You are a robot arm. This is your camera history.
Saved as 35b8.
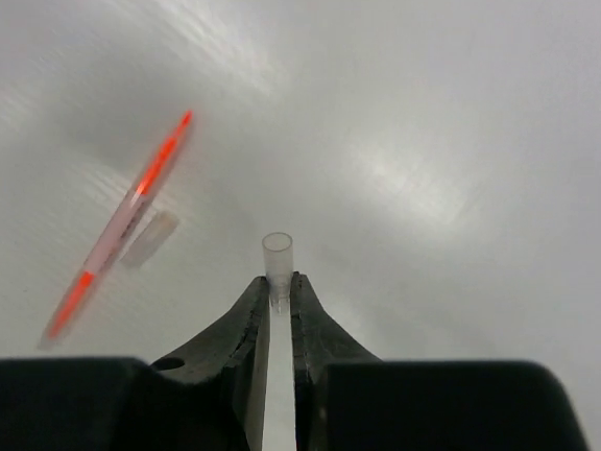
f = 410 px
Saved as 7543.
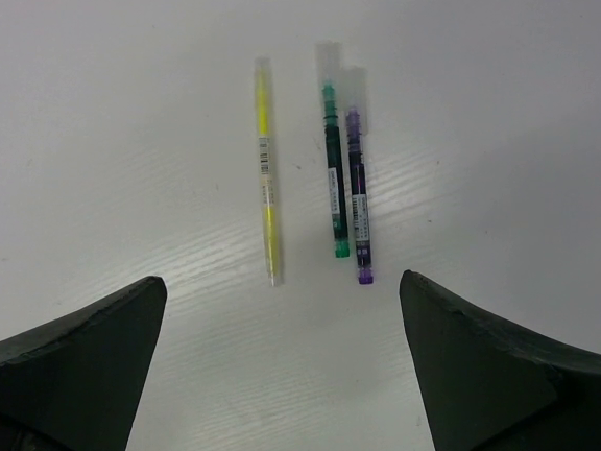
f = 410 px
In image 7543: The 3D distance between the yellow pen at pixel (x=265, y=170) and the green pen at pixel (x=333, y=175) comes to 5 centimetres.
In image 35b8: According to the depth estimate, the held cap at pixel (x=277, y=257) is 13 centimetres from the camera.
